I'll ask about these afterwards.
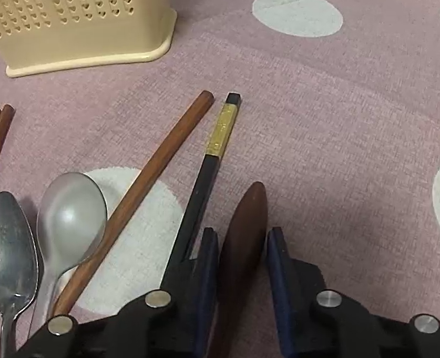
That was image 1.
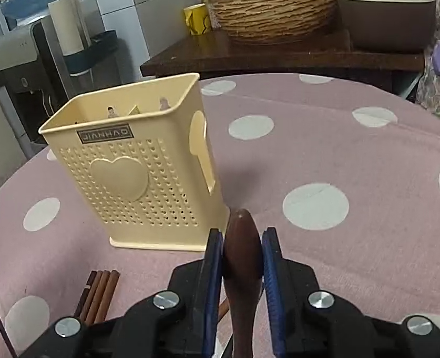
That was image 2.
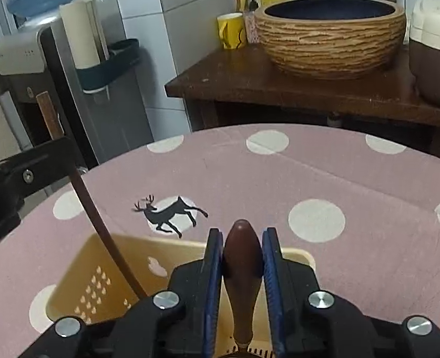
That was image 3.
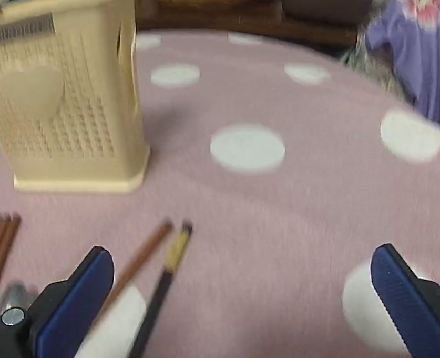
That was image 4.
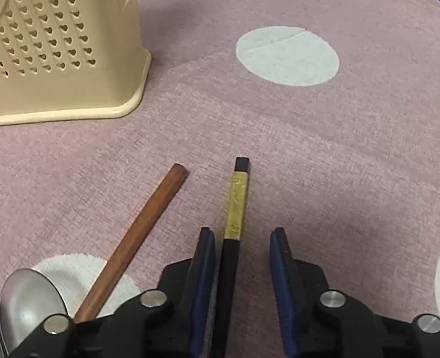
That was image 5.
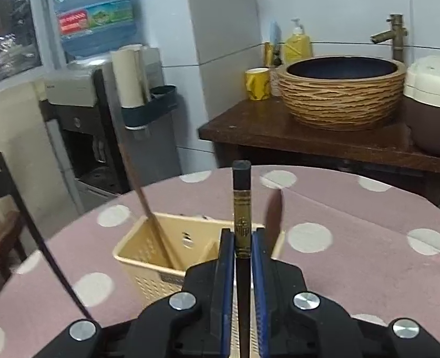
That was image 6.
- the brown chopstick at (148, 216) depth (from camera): 31.8cm
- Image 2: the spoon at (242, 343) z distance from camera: 13.1cm
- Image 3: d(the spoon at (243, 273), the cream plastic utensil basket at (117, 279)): 14.2cm
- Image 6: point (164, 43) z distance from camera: 99.0cm
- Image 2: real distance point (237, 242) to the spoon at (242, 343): 5.7cm
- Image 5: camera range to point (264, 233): 13.5cm
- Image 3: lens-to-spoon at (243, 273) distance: 10.6cm
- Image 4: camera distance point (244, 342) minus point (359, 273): -2.8cm
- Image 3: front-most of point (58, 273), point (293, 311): point (293, 311)
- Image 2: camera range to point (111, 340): 7.0cm
